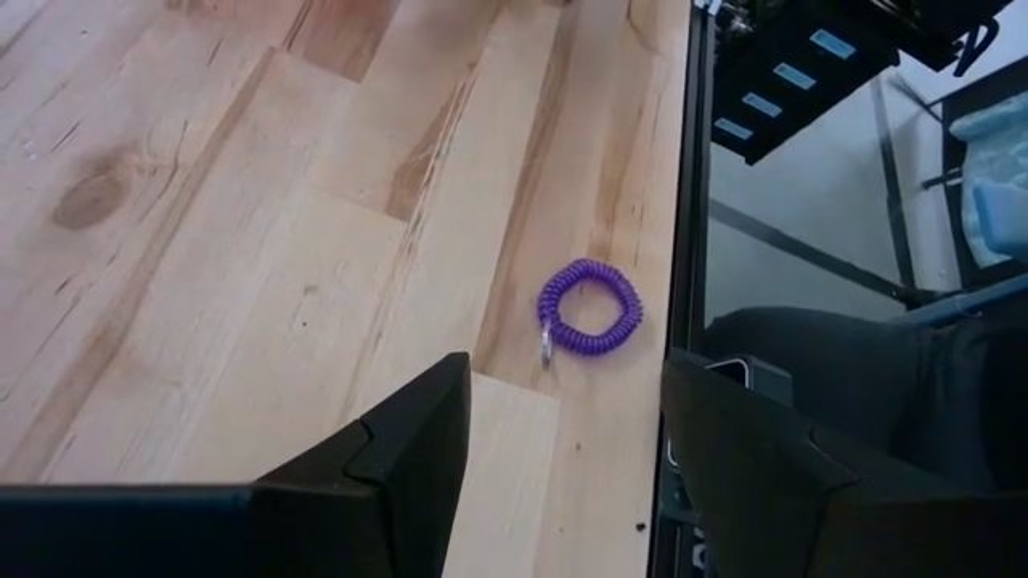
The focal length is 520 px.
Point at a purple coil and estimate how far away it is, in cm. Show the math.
Pixel: (587, 270)
Edge pixels: (562, 269), (616, 347)
Apparent size = √((616 − 562)² + (347 − 269)²) = 95 px
True size ≈ 4.4 cm
Depth = focal length × true size / apparent size = 520 × 4.4 / 95 = 24.1 cm
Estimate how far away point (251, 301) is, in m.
0.197
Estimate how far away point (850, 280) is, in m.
1.655
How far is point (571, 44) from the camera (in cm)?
31.7
